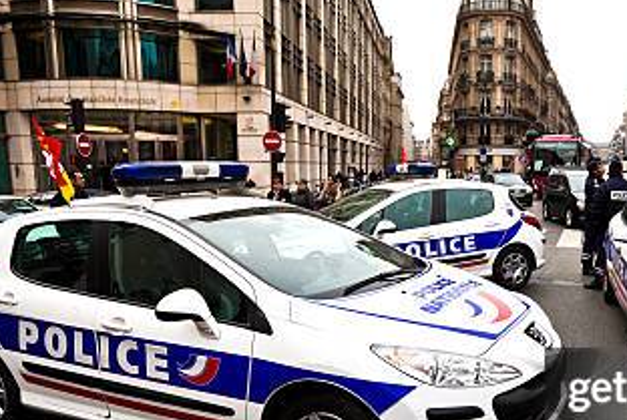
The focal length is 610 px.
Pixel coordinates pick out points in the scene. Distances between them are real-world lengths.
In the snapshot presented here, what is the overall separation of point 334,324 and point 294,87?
31.3 m

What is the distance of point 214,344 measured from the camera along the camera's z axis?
3.33 metres

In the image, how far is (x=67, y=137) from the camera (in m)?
28.0

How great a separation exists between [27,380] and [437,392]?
2.80 m

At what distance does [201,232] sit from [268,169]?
23.7 metres

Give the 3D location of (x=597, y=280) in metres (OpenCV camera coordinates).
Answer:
(4.21, 1.03, 8.50)

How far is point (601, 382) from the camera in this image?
15.2 feet

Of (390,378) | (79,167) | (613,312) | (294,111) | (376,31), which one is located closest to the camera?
(390,378)

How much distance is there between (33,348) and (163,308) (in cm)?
138

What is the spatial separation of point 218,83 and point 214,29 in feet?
7.13

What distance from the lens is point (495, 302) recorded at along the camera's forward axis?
356 centimetres

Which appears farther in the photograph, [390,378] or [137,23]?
[137,23]

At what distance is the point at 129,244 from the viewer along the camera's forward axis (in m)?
3.89

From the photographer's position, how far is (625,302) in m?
5.54

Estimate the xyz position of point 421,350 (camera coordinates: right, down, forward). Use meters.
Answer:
(0.52, 0.68, 2.88)

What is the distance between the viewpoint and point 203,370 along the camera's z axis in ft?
11.1

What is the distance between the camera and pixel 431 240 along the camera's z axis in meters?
7.93

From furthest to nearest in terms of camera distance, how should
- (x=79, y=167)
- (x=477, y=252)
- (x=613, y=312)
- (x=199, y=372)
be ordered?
1. (x=79, y=167)
2. (x=477, y=252)
3. (x=613, y=312)
4. (x=199, y=372)

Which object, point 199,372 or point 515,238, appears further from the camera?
point 515,238

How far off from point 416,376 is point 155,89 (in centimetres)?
2579

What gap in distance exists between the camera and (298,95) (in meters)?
34.4

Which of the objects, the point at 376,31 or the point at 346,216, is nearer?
the point at 346,216

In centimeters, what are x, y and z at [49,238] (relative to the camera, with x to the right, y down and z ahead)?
(-162, 20, 429)
